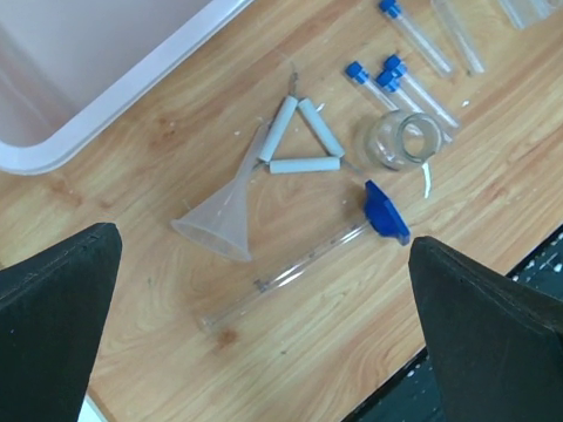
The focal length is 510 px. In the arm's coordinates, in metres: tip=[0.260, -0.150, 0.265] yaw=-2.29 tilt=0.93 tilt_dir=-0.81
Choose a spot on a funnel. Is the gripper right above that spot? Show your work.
Funnel: pixel (212, 224)
Going straight down, the gripper lands at: (228, 216)
Error right in the picture ≈ -0.011 m
Error up in the picture ≈ -0.006 m
Picture right, in the arm's axes = (cos(yaw), sin(yaw)) = (cos(-2.29), sin(-2.29)) = (-0.659, -0.752)
Picture up, in the arm's axes = (-sin(yaw), cos(yaw)) = (0.752, -0.659)
Move = error right × picture right + error up × picture up = -0.011 × (-0.659, -0.752) + (-0.006) × (0.752, -0.659) = (0.003, 0.012) m
New position = tip + move = (0.260, -0.150) + (0.003, 0.012) = (0.263, -0.138) m
Length of the move = √(0.003² + 0.012²) = 0.012 m
Lined up (within 0.02 m)? 0.012 < 0.02, so yes
